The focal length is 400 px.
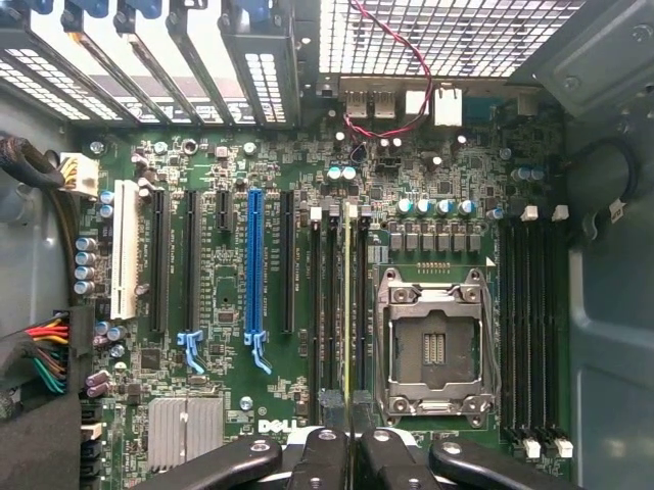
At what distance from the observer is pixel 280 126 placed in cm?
26.2

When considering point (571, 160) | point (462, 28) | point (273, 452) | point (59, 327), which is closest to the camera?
point (273, 452)

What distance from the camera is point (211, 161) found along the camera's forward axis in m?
0.265

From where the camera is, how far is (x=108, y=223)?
0.849 feet

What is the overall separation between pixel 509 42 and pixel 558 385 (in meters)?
0.212

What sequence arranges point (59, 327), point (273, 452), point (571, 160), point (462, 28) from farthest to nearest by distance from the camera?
1. point (571, 160)
2. point (59, 327)
3. point (462, 28)
4. point (273, 452)

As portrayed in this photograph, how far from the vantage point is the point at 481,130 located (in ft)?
0.889

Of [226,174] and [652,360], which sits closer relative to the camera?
[652,360]

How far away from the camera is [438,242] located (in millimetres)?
261

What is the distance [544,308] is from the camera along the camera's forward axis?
265mm

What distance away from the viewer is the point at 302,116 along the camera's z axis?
26.6 centimetres

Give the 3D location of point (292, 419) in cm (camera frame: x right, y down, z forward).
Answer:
(-2.2, 10.9, 25.9)

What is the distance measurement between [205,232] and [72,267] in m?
0.088

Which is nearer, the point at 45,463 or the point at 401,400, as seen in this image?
the point at 45,463

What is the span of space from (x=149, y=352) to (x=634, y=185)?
0.300m

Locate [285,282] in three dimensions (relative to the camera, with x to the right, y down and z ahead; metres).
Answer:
(-0.026, 0.021, 0.258)

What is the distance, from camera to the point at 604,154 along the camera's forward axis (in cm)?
23.5

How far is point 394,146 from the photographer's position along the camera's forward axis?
0.846 ft

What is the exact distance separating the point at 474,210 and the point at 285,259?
12.9cm

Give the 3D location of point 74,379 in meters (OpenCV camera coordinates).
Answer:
(-0.149, 0.077, 0.236)

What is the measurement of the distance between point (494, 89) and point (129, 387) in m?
0.297

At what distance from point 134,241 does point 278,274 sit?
0.309 feet

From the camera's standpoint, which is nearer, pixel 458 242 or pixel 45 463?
pixel 45 463
